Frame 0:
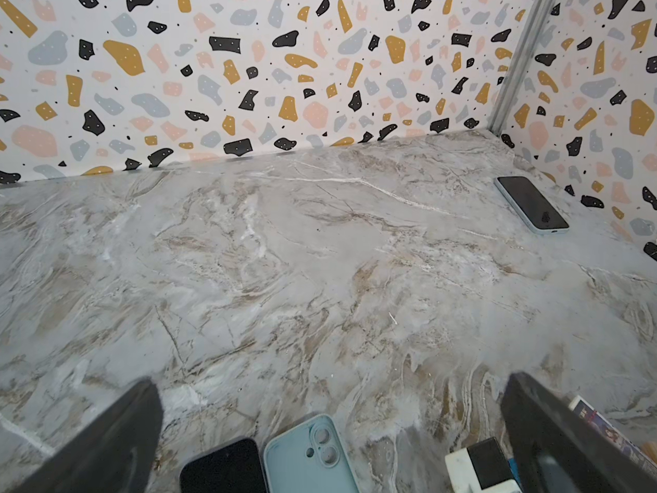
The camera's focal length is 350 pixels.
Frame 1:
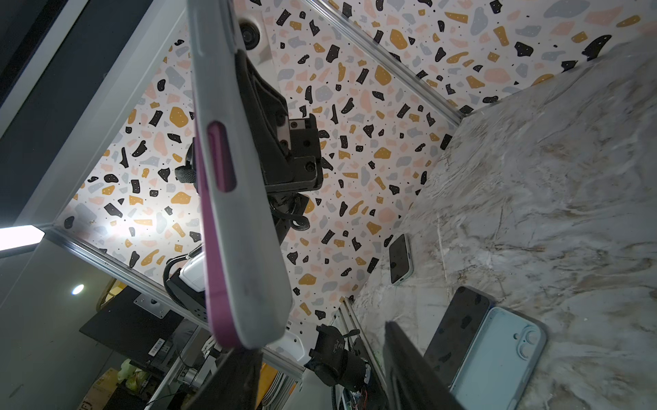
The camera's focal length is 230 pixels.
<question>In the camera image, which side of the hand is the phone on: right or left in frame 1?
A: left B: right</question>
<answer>B</answer>
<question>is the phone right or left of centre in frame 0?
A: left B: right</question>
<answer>A</answer>
